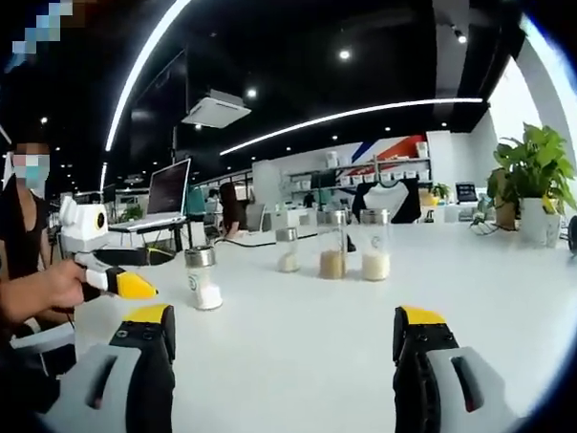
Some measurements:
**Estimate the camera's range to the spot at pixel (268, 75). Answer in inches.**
Roughly 100.9 inches from the viewpoint.

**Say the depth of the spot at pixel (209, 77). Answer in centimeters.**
The camera is 238.5 centimeters from the spot at pixel (209, 77).

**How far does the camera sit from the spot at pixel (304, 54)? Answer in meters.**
Around 2.086 meters.

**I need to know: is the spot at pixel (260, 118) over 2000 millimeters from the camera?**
yep

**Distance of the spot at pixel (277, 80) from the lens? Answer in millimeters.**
Estimated at 2751 millimeters.

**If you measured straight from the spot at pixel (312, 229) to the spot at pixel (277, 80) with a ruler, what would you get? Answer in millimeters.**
Roughly 2868 millimeters.

